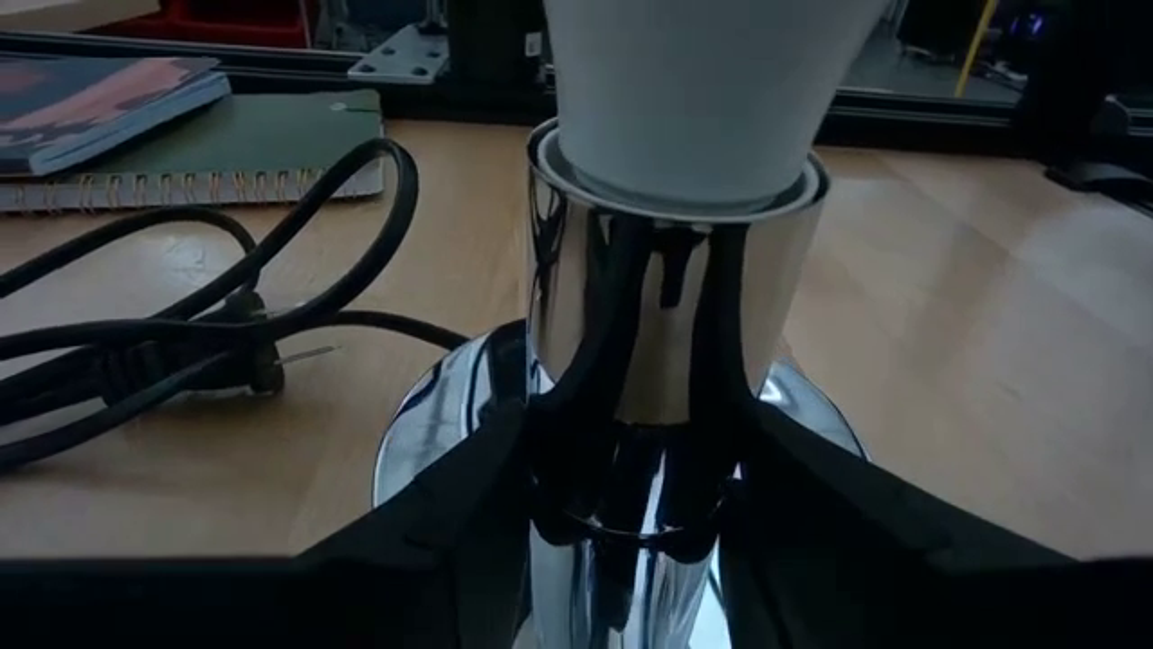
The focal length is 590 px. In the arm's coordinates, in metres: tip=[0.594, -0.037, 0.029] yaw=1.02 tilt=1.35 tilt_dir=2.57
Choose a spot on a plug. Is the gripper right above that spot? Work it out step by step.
Plug: at (181, 352)
Where the gripper would land: (605, 596)
Gap right in the picture ≈ -0.121 m
Gap up in the picture ≈ 0.051 m
Picture right, in the arm's axes = (cos(yaw), sin(yaw)) = (cos(1.02), sin(1.02)) = (0.523, 0.852)
Picture up, in the arm's axes = (-sin(yaw), cos(yaw)) = (-0.852, 0.523)
Move = gap right × picture right + gap up × picture up = -0.121 × (0.523, 0.852) + 0.051 × (-0.852, 0.523) = (-0.107, -0.076) m
Goal = tip + move = (0.594, -0.037) + (-0.107, -0.076) = (0.487, -0.113) m
Distance to move = √((-0.107)² + (-0.076)²) = 0.131 m
Lined up (within 0.02 m)? 0.131 ≥ 0.02, so no
